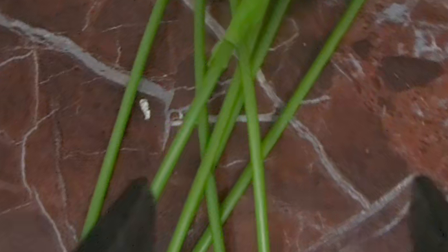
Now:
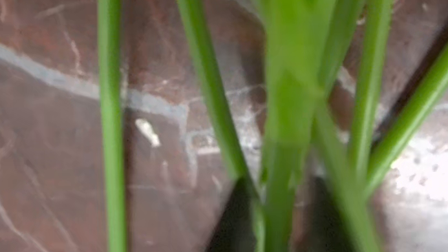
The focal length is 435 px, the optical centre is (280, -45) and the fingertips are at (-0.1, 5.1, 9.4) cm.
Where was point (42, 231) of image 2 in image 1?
[46, 185]
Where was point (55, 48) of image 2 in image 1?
[108, 50]
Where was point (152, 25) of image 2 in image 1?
[166, 41]
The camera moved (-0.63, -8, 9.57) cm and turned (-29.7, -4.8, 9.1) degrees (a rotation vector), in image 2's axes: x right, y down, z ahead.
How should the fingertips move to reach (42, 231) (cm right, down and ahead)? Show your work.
Same point in image 1: (46, 185)
Lens distortion: small
Without the rotation = (46, 185) rotated by (29.7, 4.8, -9.1) degrees = (134, -36)
Parallax in y = -36 - 231 = -267 px
Pixels from centre = -36 - (-45) = 9 px
Depth = (focal length × move down - pixels from centre × move ahead) / parallax = (435 × (-8) - 9 × 9.57) / (-267) = (-3480 - 86.13) / (-267) = -3566.13 / (-267) = 13.4 cm
Right of the camera ≈ -7.3 cm
Down from the camera ≈ 8.0 cm
Offset = (right, down, depth) - fingertips = (-7.3, 8.0, 13.4) - (-0.1, 5.1, 9.4) = (-7.2, 2.9, 4.0) cm
Is that point where the fingertips would close? no
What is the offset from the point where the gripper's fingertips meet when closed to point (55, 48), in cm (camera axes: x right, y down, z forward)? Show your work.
Same point in image 1: (108, 50)
Lens distortion: small
Without the rotation = (108, 50) rotated by (29.7, 4.8, -9.1) degrees = (147, -156)
Parallax in y = -156 - 48 = -204 px
Pixels from centre = -156 - (-45) = -111 px
Depth = (focal length × move down - pixels from centre × move ahead) / parallax = (435 × (-8) - (-111) × 9.57) / (-204) = (-3480 - (-1062.27)) / (-204) = -2417.73 / (-204) = 11.9 cm
Right of the camera ≈ -6.1 cm
Down from the camera ≈ 2.4 cm
Offset = (right, down, depth) - fingertips = (-6.1, 2.4, 11.9) - (-0.1, 5.1, 9.4) = (-6.0, -2.7, 2.5) cm
Is that point where the fingertips would close? no
